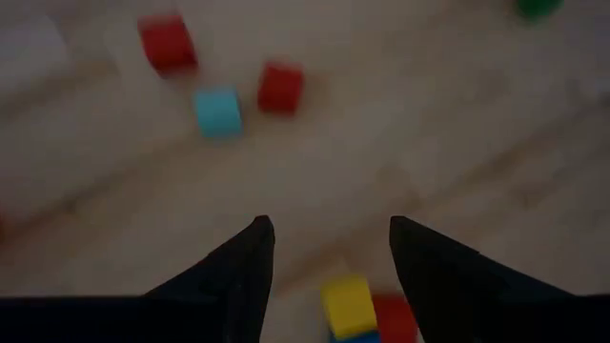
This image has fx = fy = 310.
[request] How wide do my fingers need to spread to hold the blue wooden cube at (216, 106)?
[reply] About 3.1 centimeters.
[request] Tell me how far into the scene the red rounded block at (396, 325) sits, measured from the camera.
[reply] I'd say 21.8 centimeters.
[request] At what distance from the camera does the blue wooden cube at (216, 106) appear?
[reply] About 22.3 centimeters from the camera.
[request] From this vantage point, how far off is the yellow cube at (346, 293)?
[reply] It's 20.6 centimeters away.
